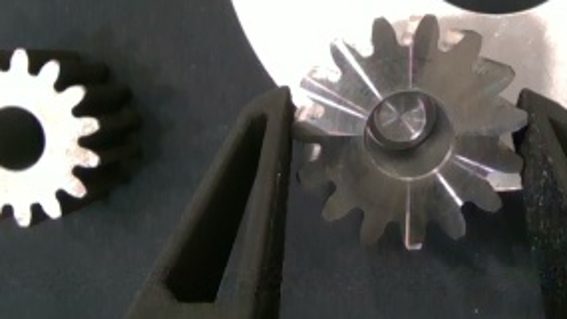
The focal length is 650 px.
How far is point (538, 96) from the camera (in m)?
0.119
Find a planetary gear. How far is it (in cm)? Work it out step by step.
Pixel: (18, 140)
Edge pixels: (24, 226), (37, 53)
Size in pixels = sqrt((37 - 24)**2 + (226 - 53)**2) = 173 px
Actual size ~ 4.1 cm
Distance from the camera = focal length * actual size / size in pixels = 650 * 4.1 / 173 = 15.4 cm
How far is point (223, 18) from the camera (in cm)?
16.9
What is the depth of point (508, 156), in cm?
11.7
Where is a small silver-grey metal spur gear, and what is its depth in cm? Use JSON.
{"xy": [408, 120], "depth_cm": 12.1}
